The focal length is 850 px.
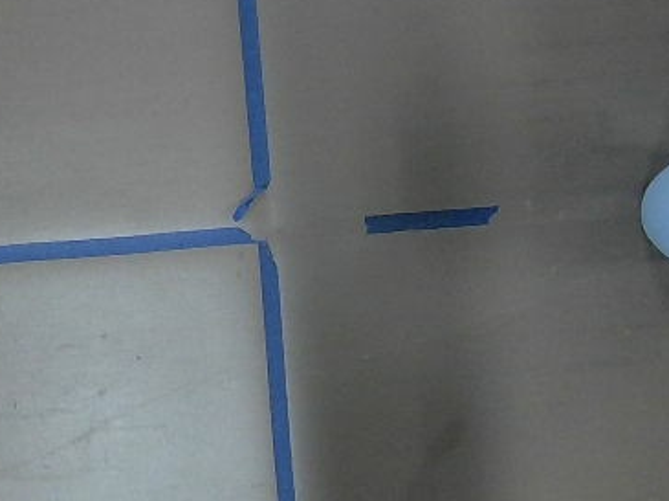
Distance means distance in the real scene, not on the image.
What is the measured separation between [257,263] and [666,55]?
0.252 m

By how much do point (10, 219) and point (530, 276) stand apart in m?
0.294

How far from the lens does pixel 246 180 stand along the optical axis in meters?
0.474

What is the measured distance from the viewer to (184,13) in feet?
1.528

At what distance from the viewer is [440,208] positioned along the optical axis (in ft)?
1.581

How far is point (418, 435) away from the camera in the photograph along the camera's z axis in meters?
0.490

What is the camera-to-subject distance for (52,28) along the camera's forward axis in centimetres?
46.1

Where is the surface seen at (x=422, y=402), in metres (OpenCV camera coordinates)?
(0.050, 0.087, 0.488)

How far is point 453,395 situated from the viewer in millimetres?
489

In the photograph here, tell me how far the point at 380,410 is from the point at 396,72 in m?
0.190

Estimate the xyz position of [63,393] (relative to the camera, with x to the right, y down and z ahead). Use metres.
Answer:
(-0.155, 0.082, 0.474)

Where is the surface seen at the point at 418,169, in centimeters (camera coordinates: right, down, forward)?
(4.7, -4.5, 48.0)

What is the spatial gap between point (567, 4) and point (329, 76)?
0.136 m

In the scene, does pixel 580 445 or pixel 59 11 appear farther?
pixel 580 445

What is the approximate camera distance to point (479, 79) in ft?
1.571

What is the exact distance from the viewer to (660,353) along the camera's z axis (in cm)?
49.6

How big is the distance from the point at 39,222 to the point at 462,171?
0.239 m

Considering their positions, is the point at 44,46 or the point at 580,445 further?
the point at 580,445

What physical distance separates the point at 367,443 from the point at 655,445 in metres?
0.164

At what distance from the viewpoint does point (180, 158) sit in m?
0.471
